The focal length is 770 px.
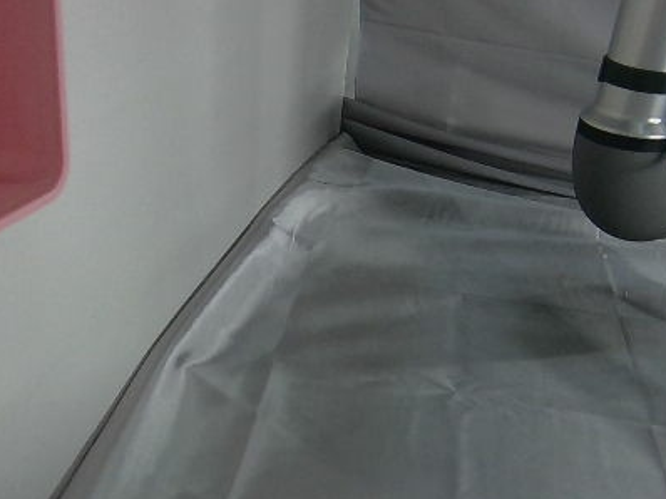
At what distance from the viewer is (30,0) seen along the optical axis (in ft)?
0.92

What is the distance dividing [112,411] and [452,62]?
0.86 metres

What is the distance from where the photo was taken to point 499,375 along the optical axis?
2.680 ft

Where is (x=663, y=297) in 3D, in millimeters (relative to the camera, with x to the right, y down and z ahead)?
(418, 62, 1022)

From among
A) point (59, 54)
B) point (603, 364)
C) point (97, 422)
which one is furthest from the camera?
point (603, 364)

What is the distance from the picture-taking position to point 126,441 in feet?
2.04

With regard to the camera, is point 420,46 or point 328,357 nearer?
point 328,357

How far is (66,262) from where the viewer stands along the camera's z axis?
521mm

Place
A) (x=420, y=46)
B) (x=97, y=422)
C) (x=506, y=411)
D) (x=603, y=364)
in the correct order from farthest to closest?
1. (x=420, y=46)
2. (x=603, y=364)
3. (x=506, y=411)
4. (x=97, y=422)

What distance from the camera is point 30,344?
495 millimetres

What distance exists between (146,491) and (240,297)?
0.29m

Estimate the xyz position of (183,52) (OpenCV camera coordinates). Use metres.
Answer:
(-0.127, -0.167, 0.654)

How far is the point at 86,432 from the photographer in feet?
1.96

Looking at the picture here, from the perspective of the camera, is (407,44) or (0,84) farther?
(407,44)

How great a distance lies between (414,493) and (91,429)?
0.894 feet

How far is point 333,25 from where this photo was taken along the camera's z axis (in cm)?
118.4

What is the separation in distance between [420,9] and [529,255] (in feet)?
1.47

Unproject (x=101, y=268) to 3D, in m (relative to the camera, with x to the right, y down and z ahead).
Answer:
(-0.176, 0.014, 0.575)

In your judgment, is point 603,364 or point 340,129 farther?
point 340,129

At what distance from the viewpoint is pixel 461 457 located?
27.34 inches

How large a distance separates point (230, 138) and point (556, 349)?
0.43m

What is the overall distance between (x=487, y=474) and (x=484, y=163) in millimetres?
730

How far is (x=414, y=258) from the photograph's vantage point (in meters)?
1.02
